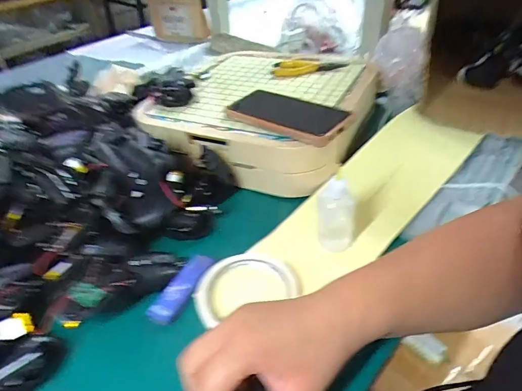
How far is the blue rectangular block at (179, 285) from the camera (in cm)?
36.5
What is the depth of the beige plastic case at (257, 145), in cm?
58.9
